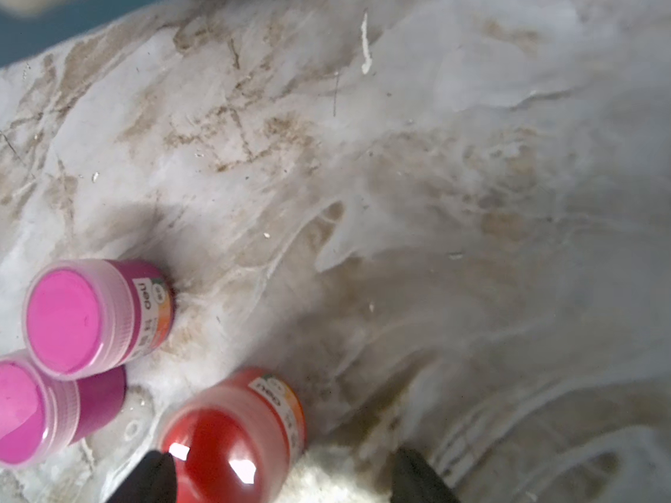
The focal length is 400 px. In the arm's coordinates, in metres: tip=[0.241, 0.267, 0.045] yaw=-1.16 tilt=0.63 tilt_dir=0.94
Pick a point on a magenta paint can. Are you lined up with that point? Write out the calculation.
Magenta paint can: at (97, 306)
Spot straight below the gripper: (322, 422)
Error right in the image ≈ -0.057 m
Error up in the image ≈ 0.036 m
Image right, in the arm's axes = (cos(yaw), sin(yaw)) = (cos(-1.16), sin(-1.16)) = (0.399, -0.917)
Image up, in the arm's axes = (-sin(yaw), cos(yaw)) = (0.917, 0.399)
Move = error right · image right + error up · image up = -0.057 · (0.399, -0.917) + 0.036 · (0.917, 0.399) = (0.010, 0.067) m
Target = tip + move = (0.241, 0.267) + (0.010, 0.067) = (0.251, 0.334) m
Distance to move = √(0.010² + 0.067²) = 0.068 m
Lined up (within 0.02 m)? 0.068 ≥ 0.02, so no
